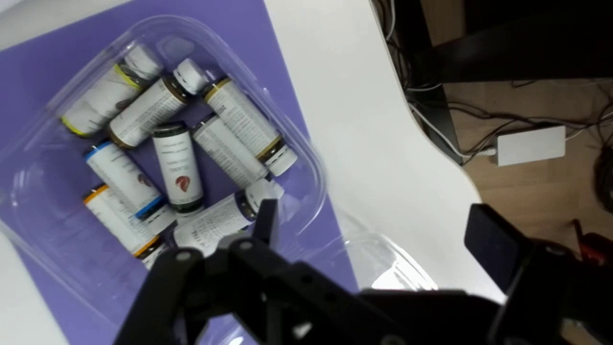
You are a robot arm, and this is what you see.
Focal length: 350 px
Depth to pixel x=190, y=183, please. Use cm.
about 25 centimeters
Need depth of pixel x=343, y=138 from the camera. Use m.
about 0.27 meters
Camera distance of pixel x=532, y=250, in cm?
about 12 centimeters
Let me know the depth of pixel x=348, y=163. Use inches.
about 11 inches
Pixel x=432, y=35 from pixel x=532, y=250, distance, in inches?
about 36 inches
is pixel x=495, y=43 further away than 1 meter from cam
no
